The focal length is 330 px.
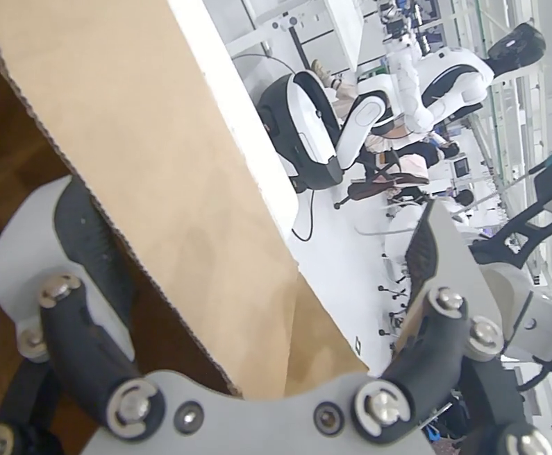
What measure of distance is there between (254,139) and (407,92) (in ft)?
3.724

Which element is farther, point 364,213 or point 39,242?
point 364,213

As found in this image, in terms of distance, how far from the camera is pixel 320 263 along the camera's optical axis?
250.6 cm

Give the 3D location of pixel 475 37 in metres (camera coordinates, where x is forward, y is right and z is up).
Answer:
(6.331, 4.053, 3.825)

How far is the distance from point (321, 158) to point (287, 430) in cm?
188.5

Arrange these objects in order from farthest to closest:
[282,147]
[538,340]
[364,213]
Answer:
[364,213] → [282,147] → [538,340]

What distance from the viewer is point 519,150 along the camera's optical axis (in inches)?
251.15

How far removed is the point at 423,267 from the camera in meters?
0.097

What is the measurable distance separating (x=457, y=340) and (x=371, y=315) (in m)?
3.448

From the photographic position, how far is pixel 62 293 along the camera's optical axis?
7.5 cm

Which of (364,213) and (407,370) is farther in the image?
(364,213)

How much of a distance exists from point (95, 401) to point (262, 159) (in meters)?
0.538

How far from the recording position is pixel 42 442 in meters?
0.073

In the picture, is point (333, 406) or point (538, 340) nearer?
point (333, 406)

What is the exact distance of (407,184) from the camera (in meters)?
2.567

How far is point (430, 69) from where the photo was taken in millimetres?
1612

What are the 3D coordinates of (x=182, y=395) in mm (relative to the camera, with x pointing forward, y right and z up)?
(67, -18, -32)

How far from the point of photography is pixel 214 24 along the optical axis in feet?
5.542

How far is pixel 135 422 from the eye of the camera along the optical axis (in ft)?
0.206

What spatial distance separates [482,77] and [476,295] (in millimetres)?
1826

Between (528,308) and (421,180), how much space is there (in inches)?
99.88

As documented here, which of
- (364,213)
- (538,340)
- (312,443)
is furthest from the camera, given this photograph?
(364,213)

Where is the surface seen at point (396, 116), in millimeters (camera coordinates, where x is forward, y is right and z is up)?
(1814, 671, 619)
